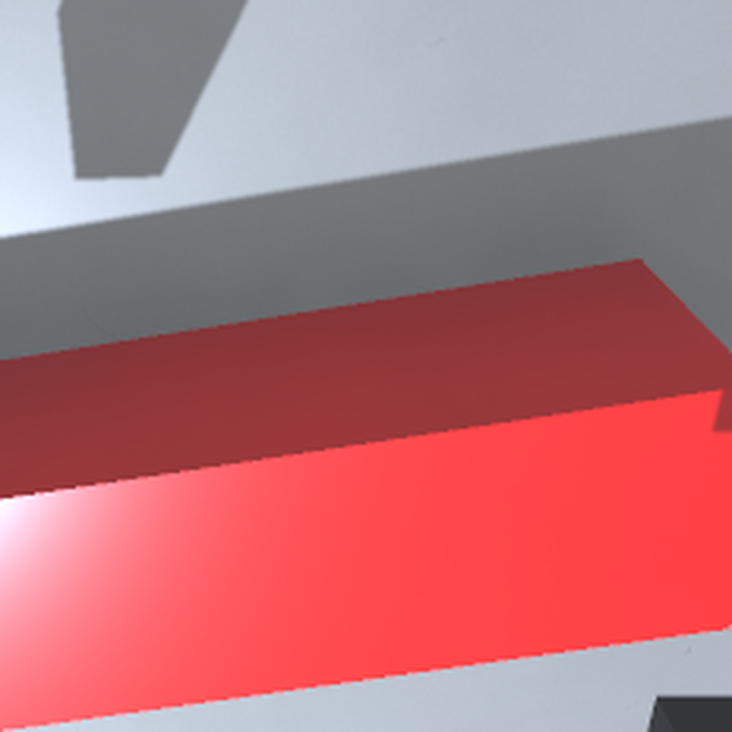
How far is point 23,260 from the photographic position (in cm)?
17.5

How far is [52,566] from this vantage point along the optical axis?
15.1 centimetres

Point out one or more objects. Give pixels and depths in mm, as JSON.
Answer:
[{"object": "block", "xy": [307, 500], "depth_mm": 151}]

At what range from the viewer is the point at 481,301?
0.184 metres

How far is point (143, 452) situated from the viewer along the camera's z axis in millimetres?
151

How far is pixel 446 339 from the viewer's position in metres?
0.173

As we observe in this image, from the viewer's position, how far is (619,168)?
7.22 inches
